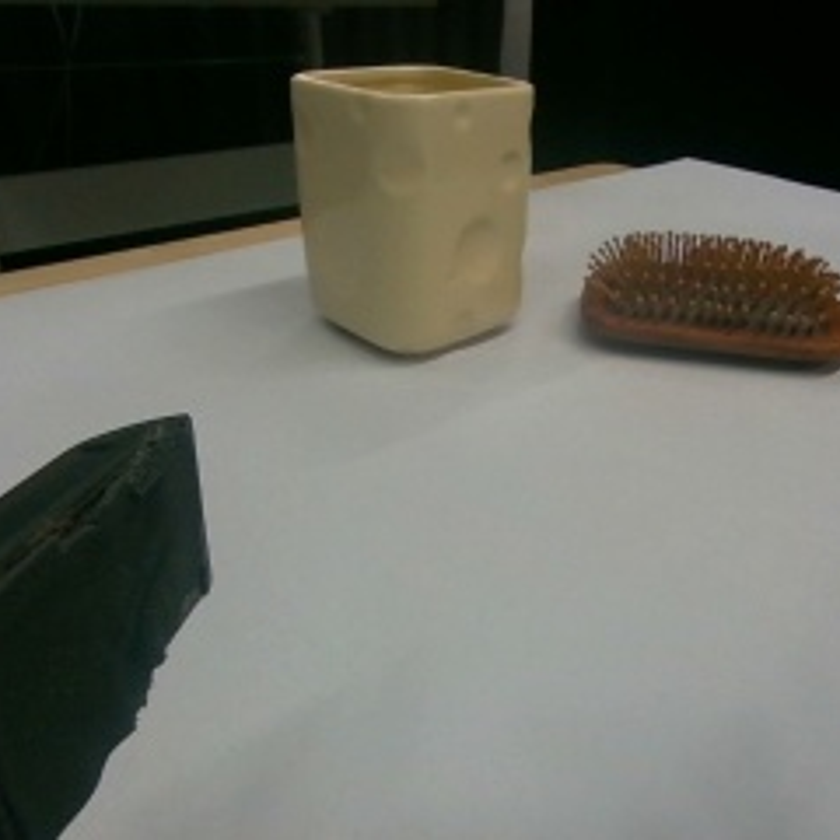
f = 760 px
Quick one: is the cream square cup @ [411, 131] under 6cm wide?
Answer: No.
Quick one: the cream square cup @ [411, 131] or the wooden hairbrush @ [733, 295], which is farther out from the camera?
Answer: The wooden hairbrush.
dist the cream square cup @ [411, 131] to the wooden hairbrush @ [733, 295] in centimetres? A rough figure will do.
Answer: 16cm.
